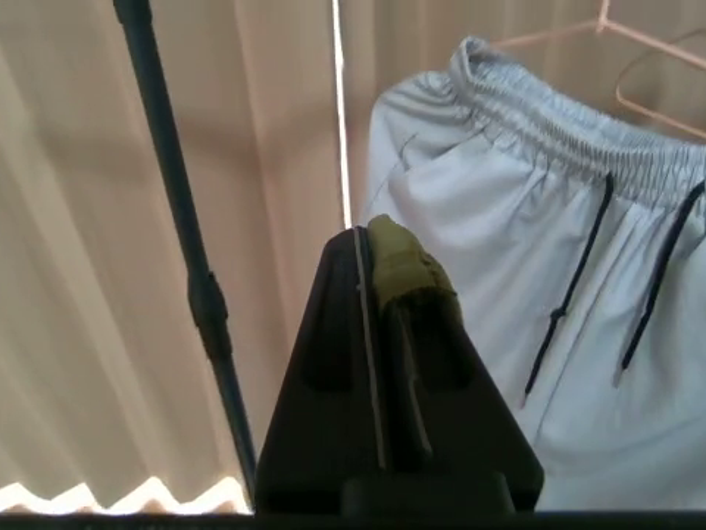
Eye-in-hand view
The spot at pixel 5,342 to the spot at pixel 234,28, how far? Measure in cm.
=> 71.1 cm
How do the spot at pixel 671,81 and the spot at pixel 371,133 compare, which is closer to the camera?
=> the spot at pixel 371,133
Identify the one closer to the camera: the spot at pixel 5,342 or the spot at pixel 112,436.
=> the spot at pixel 5,342
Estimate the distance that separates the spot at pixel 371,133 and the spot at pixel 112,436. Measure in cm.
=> 92.5 cm
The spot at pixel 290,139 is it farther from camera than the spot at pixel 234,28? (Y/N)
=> Y
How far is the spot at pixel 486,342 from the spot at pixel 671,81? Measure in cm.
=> 44.0 cm
